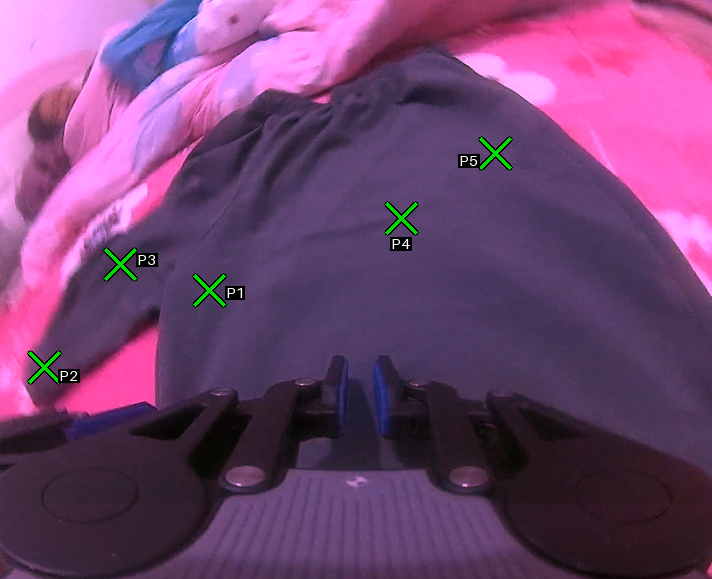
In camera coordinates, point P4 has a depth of 23 cm.
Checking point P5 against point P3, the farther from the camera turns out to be point P3.
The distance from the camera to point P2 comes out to 28 cm.
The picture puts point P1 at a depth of 26 cm.
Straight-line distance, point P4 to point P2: 37 cm.
